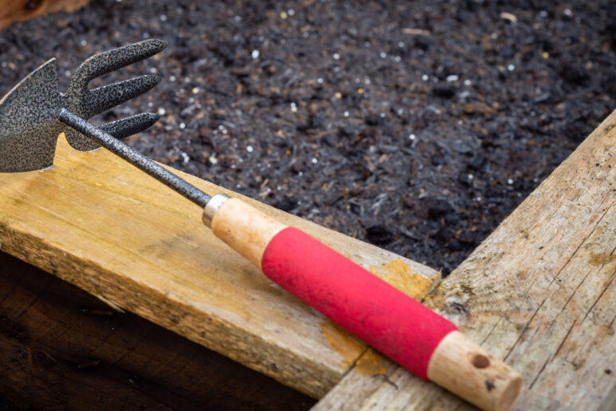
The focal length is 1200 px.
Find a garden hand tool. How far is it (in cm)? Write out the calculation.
Position in the image: (240, 228)
Opposite edges: (15, 89), (514, 396)
Apparent size = sqrt((514 - 15)**2 + (396 - 89)**2) = 586 px
Actual size ~ 25.3 cm
Depth = focal length * actual size / apparent size = 1200 * 25.3 / 586 = 51.8 cm
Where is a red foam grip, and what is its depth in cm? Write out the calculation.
Position in the image: (355, 298)
Opposite edges: (269, 244), (433, 349)
Apparent size = sqrt((433 - 269)**2 + (349 - 244)**2) = 195 px
Actual size ~ 8.1 cm
Depth = focal length * actual size / apparent size = 1200 * 8.1 / 195 = 49.8 cm
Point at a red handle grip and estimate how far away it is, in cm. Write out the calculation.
Position in the image: (366, 305)
Opposite edges: (207, 206), (514, 398)
Apparent size = sqrt((514 - 207)**2 + (398 - 206)**2) = 362 px
Actual size ~ 15.0 cm
Depth = focal length * actual size / apparent size = 1200 * 15.0 / 362 = 49.7 cm
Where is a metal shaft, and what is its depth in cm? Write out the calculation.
Position in the image: (133, 157)
Opposite edges: (60, 113), (208, 201)
Apparent size = sqrt((208 - 60)**2 + (201 - 113)**2) = 172 px
Actual size ~ 8.1 cm
Depth = focal length * actual size / apparent size = 1200 * 8.1 / 172 = 56.5 cm
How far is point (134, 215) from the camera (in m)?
0.582
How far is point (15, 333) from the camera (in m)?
0.634
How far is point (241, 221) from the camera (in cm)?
52.7
